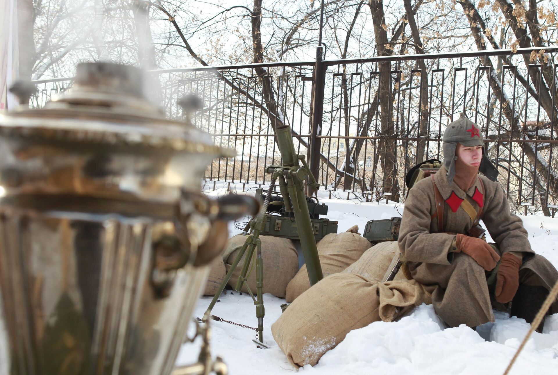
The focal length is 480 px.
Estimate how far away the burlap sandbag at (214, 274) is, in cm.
445.3
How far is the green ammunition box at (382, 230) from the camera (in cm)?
469.1
